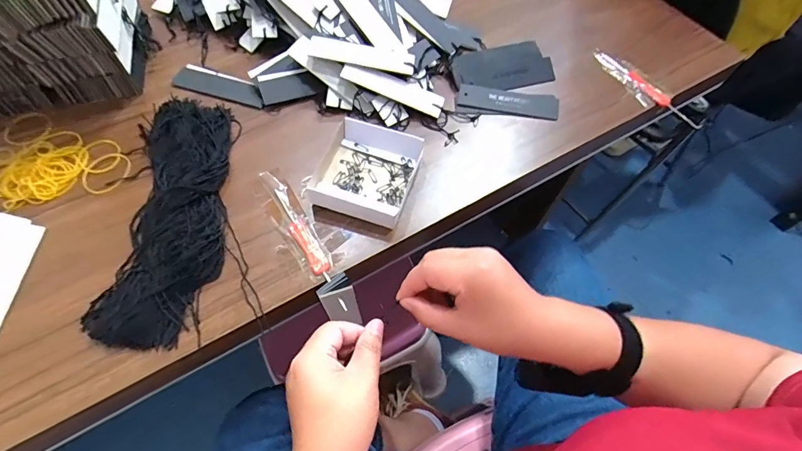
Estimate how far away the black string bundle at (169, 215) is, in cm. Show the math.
Endpoints: (212, 107), (136, 351)
Real size ≈ 26.0 cm
Size in pixels = √((212 - 136)² + (351 - 107)²) = 256 px
Focal length ≈ 400 px
Depth = focal length · real size / size in pixels = 400 · 26.0 / 256 = 40.6 cm
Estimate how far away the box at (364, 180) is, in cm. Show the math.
Endpoints: (322, 159), (411, 187)
Real size ≈ 10.1 cm
Size in pixels = √((411 - 322)² + (187 - 159)²) = 93 px
Depth = focal length · real size / size in pixels = 400 · 10.1 / 93 = 43.4 cm
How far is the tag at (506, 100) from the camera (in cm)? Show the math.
Endpoints: (455, 97), (558, 109)
Real size ≈ 13.2 cm
Size in pixels = √((558 - 455)² + (109 - 97)²) = 104 px
Depth = focal length · real size / size in pixels = 400 · 13.2 / 104 = 50.8 cm
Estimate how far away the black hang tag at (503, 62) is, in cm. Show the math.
Endpoints: (452, 77), (550, 58)
Real size ≈ 13.1 cm
Size in pixels = √((550 - 452)² + (77 - 58)²) = 100 px
Depth = focal length · real size / size in pixels = 400 · 13.1 / 100 = 52.4 cm
